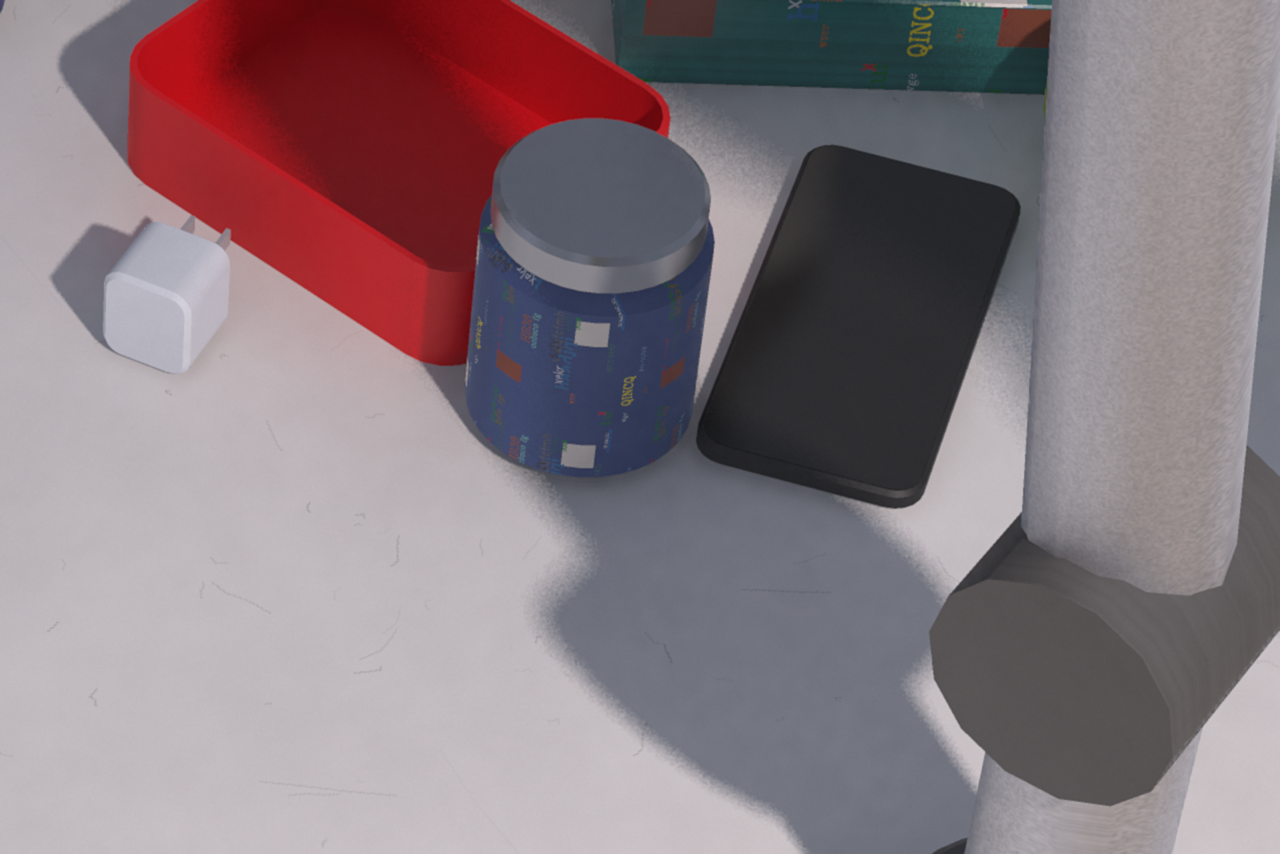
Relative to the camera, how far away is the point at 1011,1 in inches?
70.91

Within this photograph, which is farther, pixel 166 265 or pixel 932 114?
pixel 932 114

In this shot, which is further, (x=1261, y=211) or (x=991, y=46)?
(x=991, y=46)

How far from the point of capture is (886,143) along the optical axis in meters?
1.805

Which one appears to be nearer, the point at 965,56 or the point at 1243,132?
the point at 1243,132

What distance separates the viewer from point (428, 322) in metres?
1.697

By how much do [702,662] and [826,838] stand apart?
3.03 inches

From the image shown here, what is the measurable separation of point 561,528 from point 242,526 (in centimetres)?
9.9

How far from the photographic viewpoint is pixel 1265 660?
165.0 cm

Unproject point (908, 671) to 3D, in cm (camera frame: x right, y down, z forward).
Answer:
(8.2, 7.5, 163.3)

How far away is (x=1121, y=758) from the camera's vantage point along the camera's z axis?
1.388 meters

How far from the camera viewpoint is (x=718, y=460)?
1.686 meters

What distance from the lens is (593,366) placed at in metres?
1.637

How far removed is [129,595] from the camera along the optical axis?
1627 millimetres

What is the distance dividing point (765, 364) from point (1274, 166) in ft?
0.704

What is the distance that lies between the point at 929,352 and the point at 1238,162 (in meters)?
0.441

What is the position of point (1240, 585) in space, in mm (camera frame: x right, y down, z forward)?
(157, 41, 1393)
